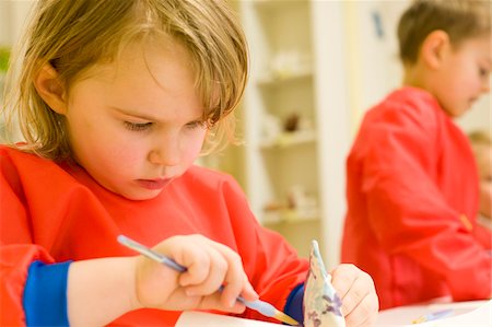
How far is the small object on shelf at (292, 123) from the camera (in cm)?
264.3
